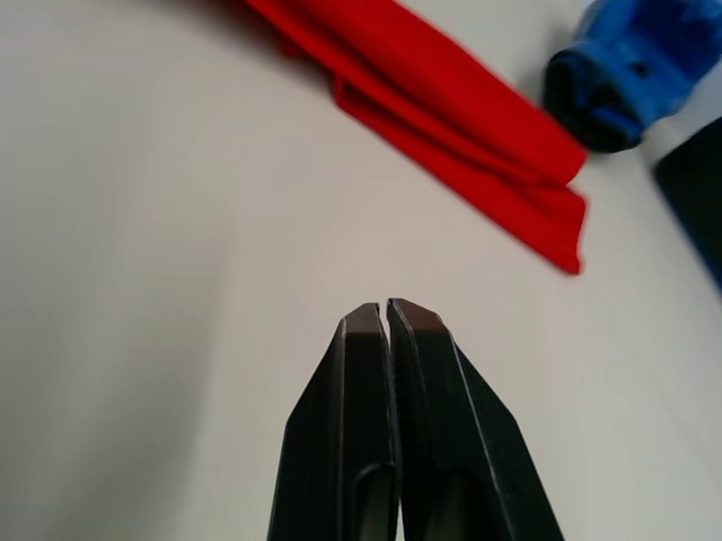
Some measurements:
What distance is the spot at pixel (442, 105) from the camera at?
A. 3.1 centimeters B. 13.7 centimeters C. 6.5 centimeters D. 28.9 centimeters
D
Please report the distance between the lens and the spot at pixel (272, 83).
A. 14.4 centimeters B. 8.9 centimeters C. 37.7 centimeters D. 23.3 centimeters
D
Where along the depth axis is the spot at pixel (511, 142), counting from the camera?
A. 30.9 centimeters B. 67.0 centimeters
A
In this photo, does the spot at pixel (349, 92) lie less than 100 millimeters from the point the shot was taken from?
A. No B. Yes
A
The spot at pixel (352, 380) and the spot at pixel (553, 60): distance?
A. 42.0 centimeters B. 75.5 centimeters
A
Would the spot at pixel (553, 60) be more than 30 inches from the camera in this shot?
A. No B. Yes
A
